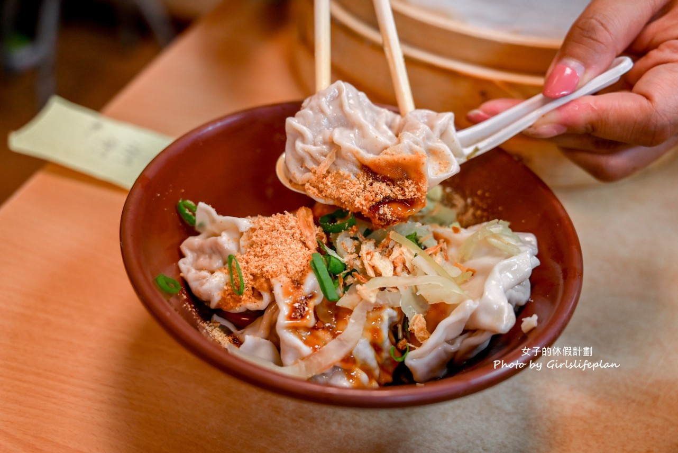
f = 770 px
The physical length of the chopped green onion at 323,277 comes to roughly 17 mm.
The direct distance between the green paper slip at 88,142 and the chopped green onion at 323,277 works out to 169 mm.
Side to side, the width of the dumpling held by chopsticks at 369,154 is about 37 mm.
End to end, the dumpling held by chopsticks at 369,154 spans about 61 mm.
